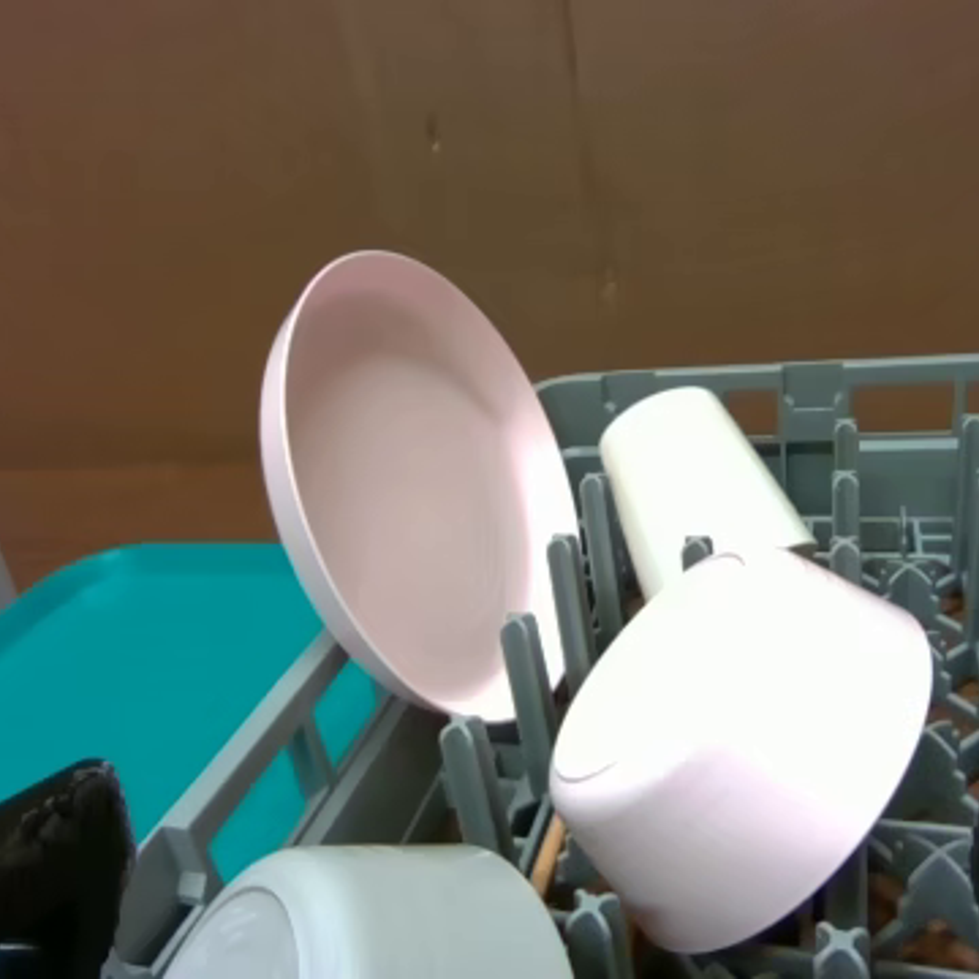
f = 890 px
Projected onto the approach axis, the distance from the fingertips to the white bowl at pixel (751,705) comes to 9.6 centimetres.
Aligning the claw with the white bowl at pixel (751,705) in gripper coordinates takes 4.8 centimetres right and 6.2 centimetres down.
